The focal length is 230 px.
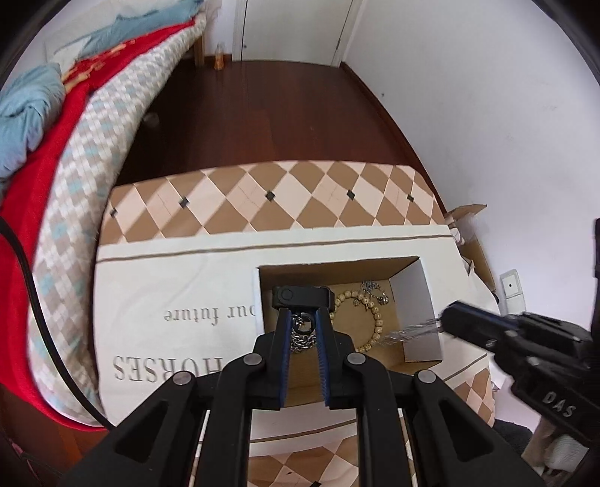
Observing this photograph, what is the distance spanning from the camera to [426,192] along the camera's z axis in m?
0.38

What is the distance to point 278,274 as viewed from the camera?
208 millimetres

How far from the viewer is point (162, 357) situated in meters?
0.20

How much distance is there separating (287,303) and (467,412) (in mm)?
171

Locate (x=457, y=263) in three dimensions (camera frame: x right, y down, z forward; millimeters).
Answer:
(270, 16, 333)

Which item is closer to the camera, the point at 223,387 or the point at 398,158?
the point at 223,387

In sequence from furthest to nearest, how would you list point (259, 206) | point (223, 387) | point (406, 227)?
point (406, 227) > point (259, 206) > point (223, 387)

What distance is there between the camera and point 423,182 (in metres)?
0.40

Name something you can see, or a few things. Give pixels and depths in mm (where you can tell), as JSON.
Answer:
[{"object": "wooden bead bracelet", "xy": [377, 318]}, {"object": "thin silver chain", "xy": [413, 330]}, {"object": "cardboard carton", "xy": [473, 241], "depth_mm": 720}, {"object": "heavy silver chain", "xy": [304, 337]}, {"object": "open cardboard box", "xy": [416, 296], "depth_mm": 237}, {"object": "small silver necklace", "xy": [375, 292]}]

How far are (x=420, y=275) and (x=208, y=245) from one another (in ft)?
0.82

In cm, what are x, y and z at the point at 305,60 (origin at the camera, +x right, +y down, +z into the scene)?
(3.3, -167.4, 147.1)

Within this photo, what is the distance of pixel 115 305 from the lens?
0.686ft

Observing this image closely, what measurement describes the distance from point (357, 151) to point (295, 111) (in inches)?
16.88

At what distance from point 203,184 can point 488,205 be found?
0.95 meters

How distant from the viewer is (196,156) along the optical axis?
0.87 metres

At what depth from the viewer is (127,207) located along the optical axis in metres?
0.26

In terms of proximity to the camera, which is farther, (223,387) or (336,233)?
(336,233)

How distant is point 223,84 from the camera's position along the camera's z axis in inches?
45.09
